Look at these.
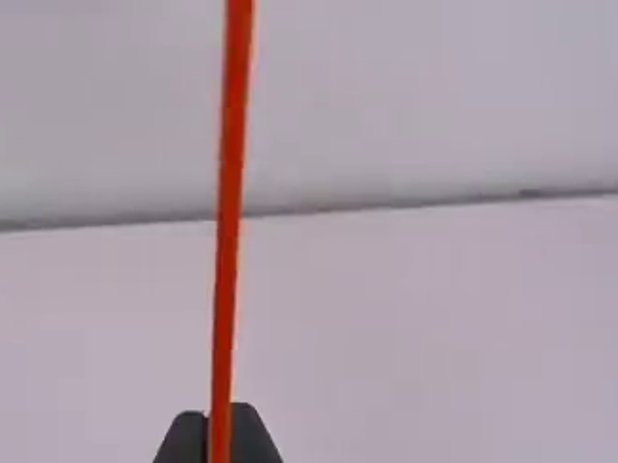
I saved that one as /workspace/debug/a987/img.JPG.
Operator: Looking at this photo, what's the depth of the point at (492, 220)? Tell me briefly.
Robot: Close to 59.1 cm.
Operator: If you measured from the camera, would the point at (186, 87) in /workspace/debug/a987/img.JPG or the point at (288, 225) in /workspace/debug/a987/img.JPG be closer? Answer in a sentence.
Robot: The point at (186, 87) in /workspace/debug/a987/img.JPG is closer.
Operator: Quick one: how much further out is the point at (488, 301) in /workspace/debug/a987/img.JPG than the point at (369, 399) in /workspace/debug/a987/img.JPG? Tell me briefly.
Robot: Roughly 8.2 cm.
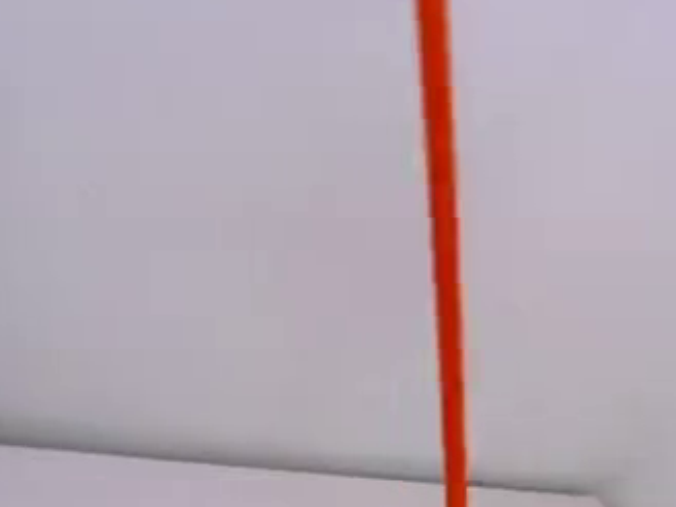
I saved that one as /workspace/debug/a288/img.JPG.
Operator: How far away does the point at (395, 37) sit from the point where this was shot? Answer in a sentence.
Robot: The depth is 48.0 cm.
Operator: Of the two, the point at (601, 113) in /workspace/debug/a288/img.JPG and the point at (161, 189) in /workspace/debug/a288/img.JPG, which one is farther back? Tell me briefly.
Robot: Looks like the point at (601, 113) in /workspace/debug/a288/img.JPG.
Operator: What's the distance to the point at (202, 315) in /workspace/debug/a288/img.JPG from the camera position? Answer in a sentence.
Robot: It's 56.0 cm away.
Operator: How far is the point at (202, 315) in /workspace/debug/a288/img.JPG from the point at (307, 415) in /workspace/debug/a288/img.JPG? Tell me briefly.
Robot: Approximately 15.0 cm.
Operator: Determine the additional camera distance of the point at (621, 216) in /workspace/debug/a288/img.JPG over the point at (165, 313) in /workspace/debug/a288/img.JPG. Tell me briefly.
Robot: Looks like 9.2 cm.
